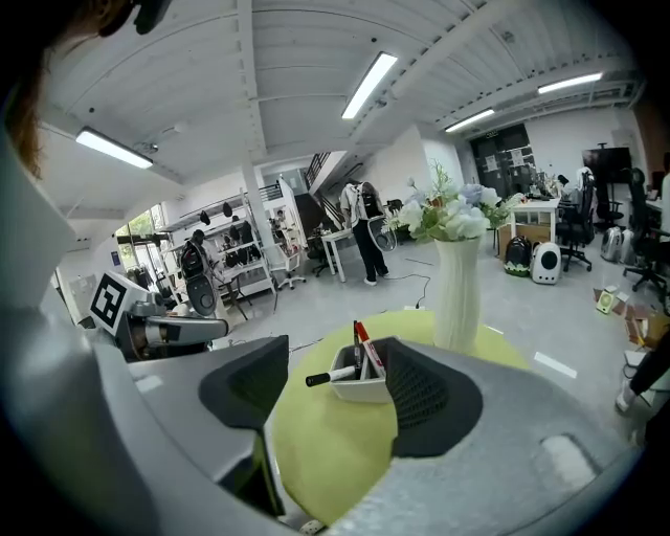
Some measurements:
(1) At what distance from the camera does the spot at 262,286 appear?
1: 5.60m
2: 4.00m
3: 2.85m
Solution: 3
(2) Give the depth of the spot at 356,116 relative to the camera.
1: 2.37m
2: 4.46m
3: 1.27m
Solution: 1
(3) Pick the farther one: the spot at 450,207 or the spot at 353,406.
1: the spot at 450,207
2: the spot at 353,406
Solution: 2
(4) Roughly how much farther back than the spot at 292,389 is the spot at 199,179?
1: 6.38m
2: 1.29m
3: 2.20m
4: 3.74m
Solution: 3
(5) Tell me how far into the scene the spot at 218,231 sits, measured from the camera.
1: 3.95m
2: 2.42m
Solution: 2
